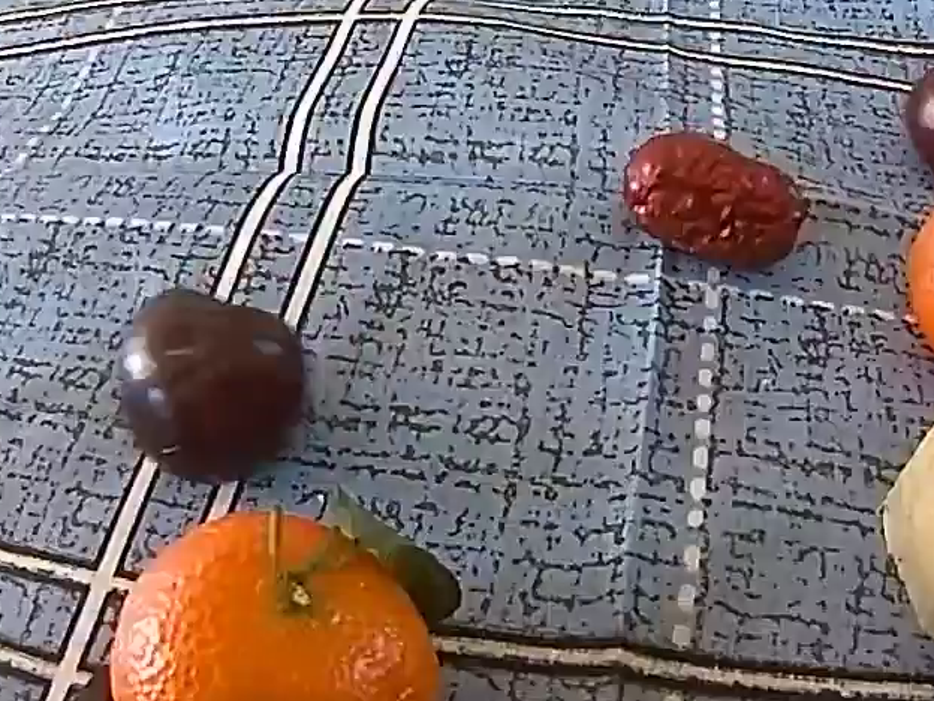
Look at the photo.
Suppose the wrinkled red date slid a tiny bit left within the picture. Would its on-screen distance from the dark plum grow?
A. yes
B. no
B
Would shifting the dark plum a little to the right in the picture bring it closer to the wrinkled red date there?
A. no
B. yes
B
